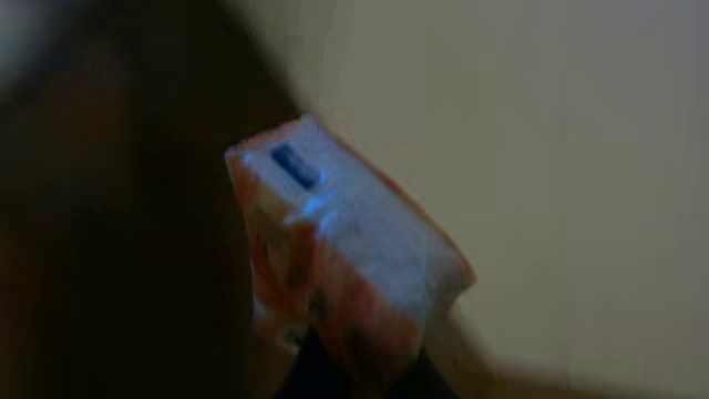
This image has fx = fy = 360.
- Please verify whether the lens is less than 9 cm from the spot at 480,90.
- nope
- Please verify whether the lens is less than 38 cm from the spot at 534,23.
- yep
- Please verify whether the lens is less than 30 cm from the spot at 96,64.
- yep
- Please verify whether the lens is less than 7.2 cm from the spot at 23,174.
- nope
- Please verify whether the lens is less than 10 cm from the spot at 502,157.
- nope
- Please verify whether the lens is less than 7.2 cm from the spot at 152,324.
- nope
